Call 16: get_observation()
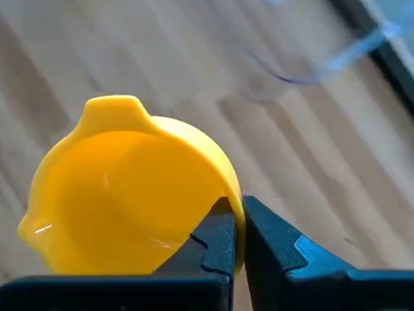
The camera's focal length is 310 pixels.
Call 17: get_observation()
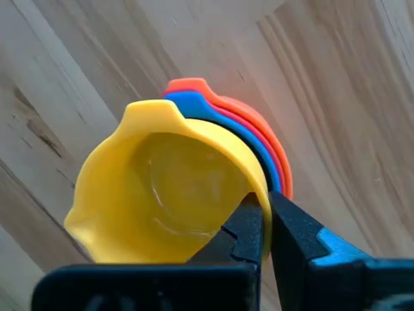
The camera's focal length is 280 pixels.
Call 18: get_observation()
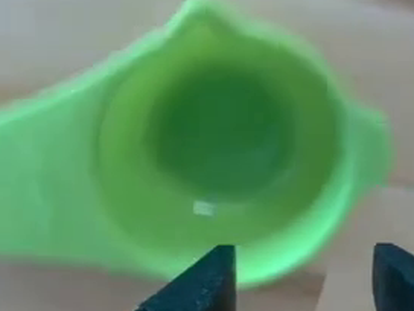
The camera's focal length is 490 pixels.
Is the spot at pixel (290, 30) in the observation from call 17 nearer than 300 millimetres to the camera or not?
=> yes
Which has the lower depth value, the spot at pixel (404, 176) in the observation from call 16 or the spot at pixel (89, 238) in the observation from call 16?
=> Pretty sure it's the spot at pixel (89, 238) in the observation from call 16.
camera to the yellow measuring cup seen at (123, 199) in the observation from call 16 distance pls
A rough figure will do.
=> It's roughly 128 millimetres from the lens.
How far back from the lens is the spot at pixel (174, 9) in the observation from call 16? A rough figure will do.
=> Roughly 340 millimetres from the viewpoint.
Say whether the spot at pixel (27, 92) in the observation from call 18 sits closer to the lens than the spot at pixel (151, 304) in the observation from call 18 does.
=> no
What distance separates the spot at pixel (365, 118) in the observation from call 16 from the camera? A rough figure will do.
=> Close to 351 millimetres.
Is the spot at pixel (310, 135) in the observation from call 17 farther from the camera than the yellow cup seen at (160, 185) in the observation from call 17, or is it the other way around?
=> The spot at pixel (310, 135) in the observation from call 17 sits farther back.
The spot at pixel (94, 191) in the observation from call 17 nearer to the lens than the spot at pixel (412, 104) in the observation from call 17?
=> yes
